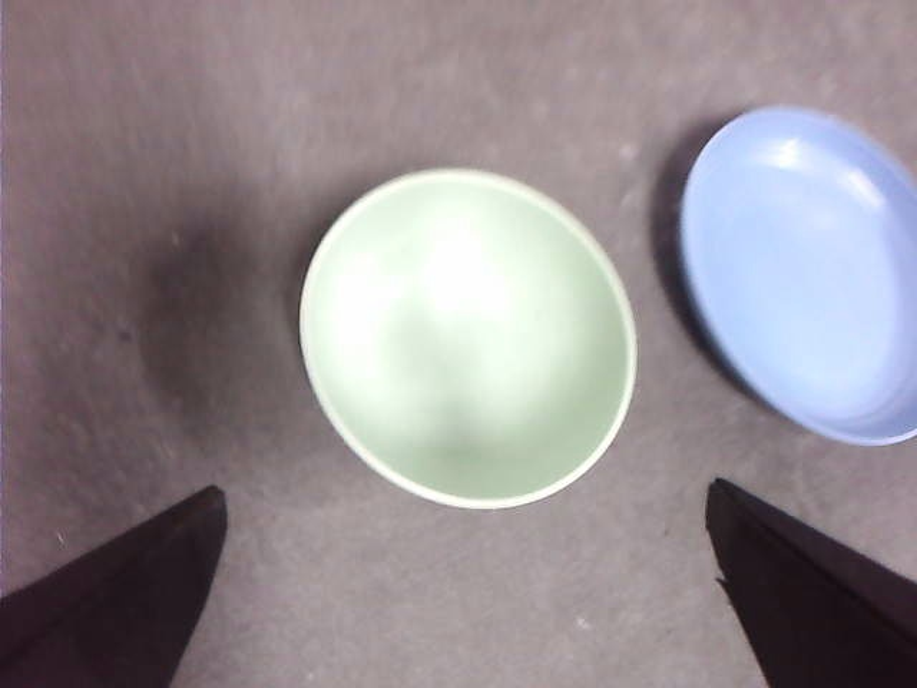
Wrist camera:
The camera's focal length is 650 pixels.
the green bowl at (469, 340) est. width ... 5.4 in
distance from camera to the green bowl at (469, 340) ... 12.2 in
